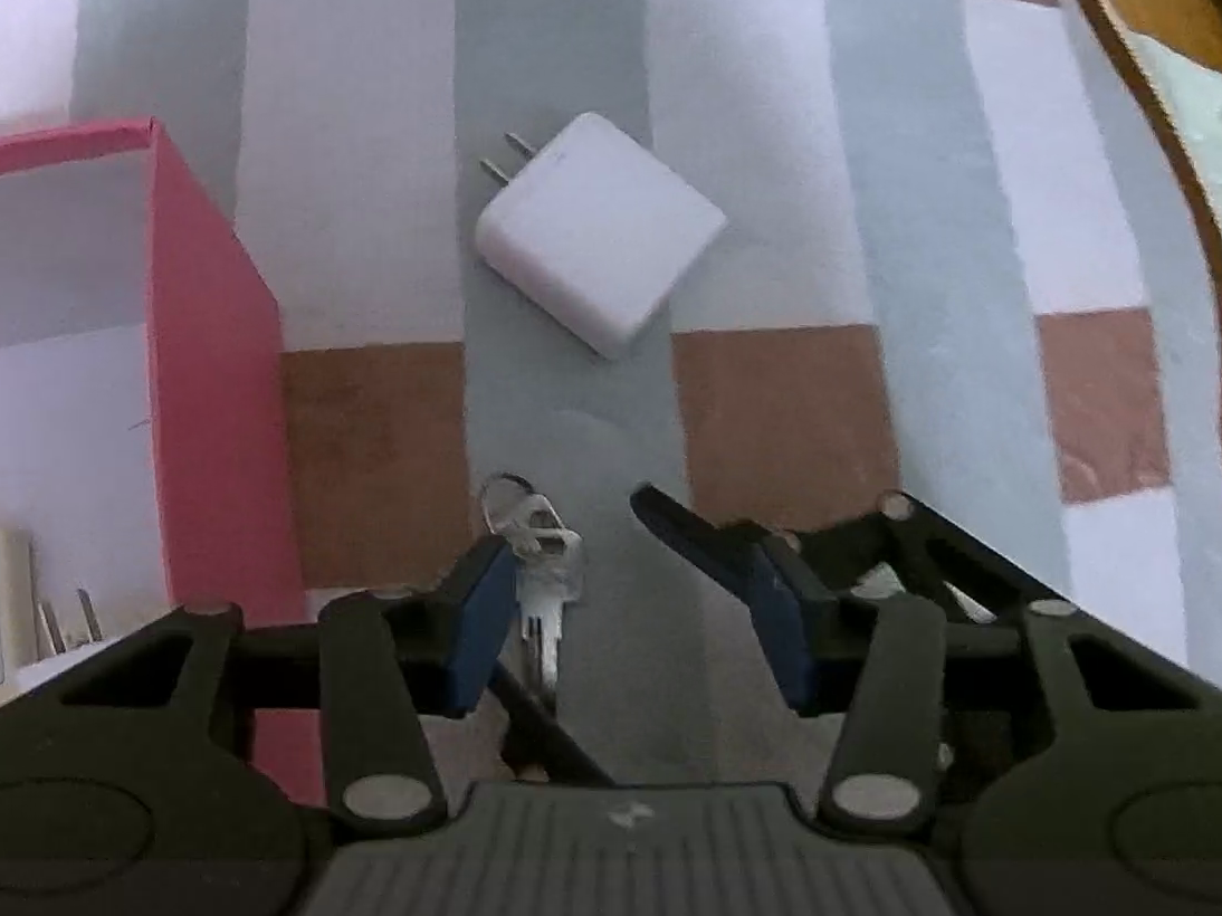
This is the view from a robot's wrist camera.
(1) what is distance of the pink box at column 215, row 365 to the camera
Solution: 16.2 centimeters
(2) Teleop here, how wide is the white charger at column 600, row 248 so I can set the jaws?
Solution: 5.7 centimeters
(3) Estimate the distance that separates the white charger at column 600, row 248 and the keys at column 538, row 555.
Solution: 8.8 centimeters
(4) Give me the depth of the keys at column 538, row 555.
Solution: 23.1 centimeters
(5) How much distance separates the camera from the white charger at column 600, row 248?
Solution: 23.3 centimeters
